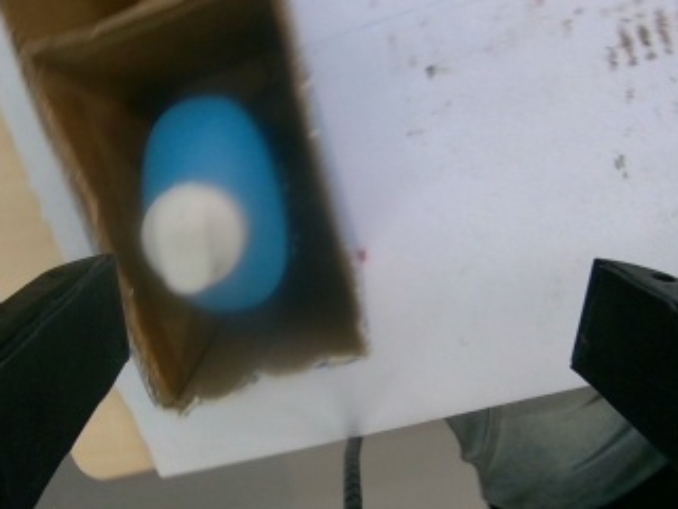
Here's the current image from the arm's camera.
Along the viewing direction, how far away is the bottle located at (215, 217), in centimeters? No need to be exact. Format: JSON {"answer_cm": 14}
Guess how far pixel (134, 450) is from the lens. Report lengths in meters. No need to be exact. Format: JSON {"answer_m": 0.39}
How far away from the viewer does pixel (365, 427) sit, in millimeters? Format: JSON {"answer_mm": 372}
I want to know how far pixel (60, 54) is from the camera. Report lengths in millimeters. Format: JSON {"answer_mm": 164}
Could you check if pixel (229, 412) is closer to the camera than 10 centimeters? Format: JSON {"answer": false}
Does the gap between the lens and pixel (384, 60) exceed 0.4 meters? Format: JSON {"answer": false}
